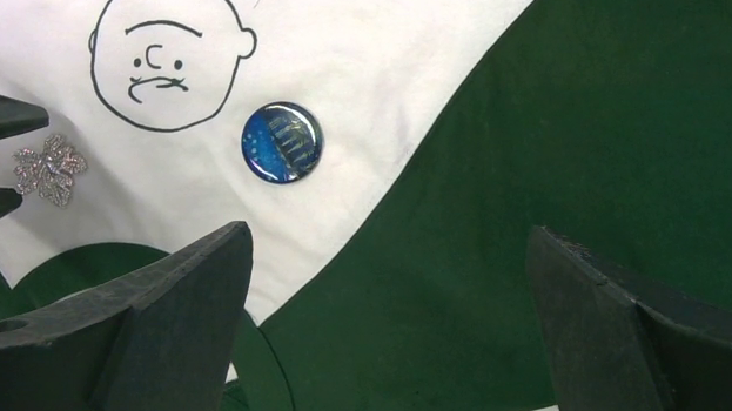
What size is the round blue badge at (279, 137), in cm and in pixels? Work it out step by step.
Physical size ≈ 4.3 cm
Edge pixels: (264, 107), (300, 179)
Size in the image = √((300 − 264)² + (179 − 107)²) = 80 px
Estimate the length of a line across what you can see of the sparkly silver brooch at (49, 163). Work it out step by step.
Physical size ≈ 3.8 cm
Edge pixels: (39, 195), (59, 135)
Size in the image = √((59 − 39)² + (195 − 135)²) = 63 px
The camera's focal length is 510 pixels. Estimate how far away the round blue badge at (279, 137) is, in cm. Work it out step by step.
Depth = focal length × physical size ÷ size in the image = 510 × 4.3 ÷ 80 = 27.4 cm
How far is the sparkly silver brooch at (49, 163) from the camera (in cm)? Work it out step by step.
Depth = focal length × physical size ÷ size in the image = 510 × 3.8 ÷ 63 = 30.8 cm
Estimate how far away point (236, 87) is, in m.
0.279
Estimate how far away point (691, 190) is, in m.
0.238
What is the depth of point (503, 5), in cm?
25.3
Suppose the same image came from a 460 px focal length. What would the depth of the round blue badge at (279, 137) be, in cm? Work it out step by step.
Depth = focal length × physical size ÷ size in the image = 460 × 4.3 ÷ 80 = 24.7 cm
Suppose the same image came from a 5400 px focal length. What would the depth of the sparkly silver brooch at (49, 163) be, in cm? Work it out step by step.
Depth = focal length × physical size ÷ size in the image = 5400 × 3.8 ÷ 63 = 325.7 cm
